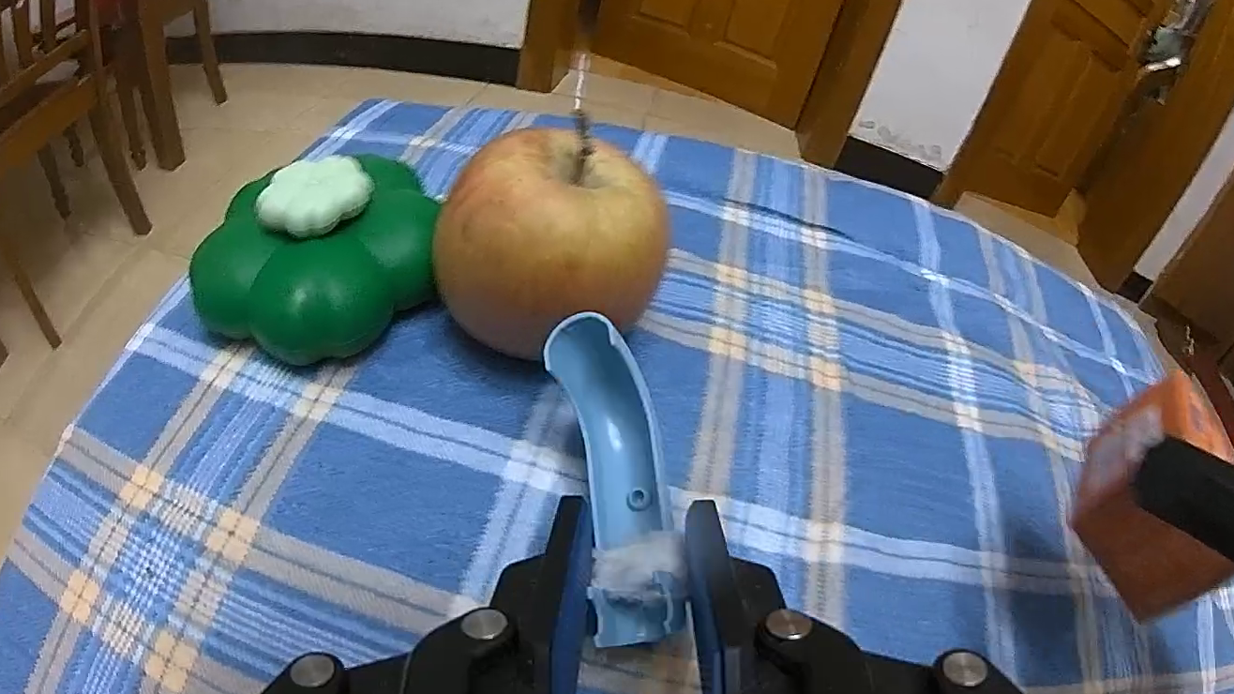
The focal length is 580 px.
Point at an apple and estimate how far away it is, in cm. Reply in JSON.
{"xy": [549, 231], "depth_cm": 13.9}
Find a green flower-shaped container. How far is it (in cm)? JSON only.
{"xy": [310, 299], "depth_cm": 14.4}
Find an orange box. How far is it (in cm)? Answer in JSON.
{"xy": [1118, 527], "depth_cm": 11.4}
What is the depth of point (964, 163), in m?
1.534
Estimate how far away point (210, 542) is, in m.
0.111
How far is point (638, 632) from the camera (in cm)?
11.3
